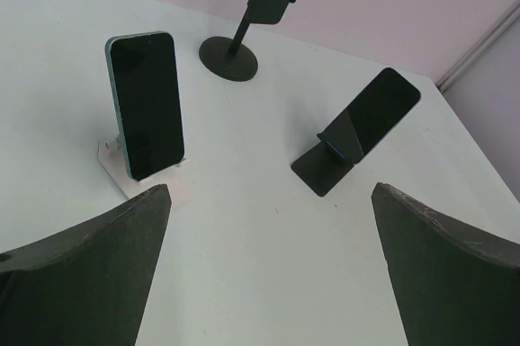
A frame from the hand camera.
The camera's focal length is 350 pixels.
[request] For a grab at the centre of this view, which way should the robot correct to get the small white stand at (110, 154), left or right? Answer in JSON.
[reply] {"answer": "left"}
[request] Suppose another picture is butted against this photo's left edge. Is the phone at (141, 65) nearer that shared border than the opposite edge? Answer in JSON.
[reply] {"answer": "yes"}
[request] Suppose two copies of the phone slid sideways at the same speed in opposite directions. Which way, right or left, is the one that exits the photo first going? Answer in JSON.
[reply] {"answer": "left"}
